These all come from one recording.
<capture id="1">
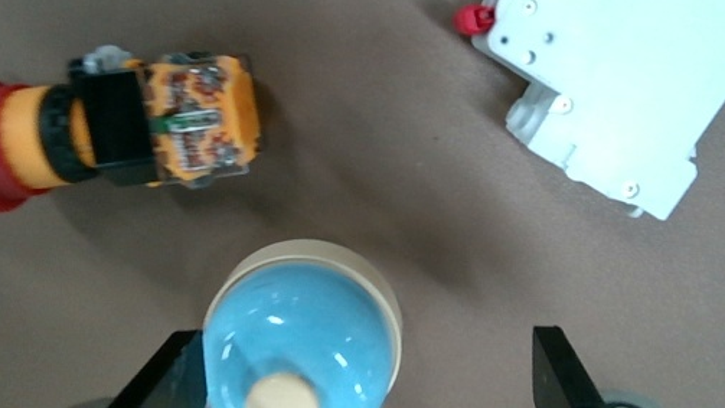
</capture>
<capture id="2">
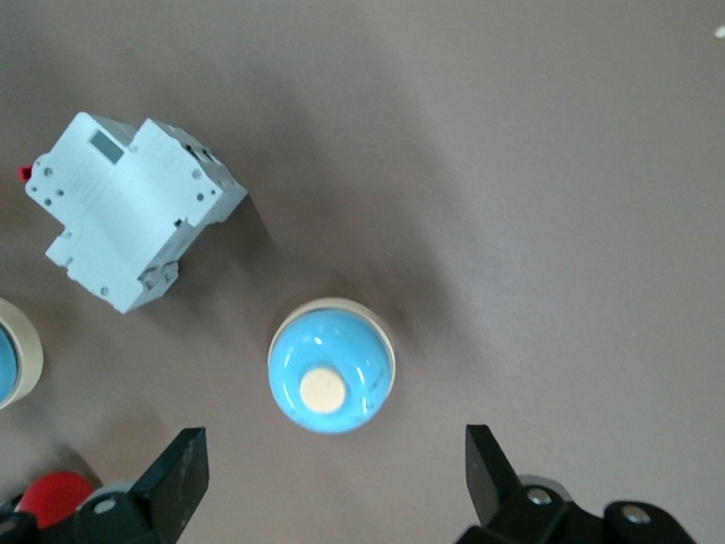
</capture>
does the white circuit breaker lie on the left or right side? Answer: left
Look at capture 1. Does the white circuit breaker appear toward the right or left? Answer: right
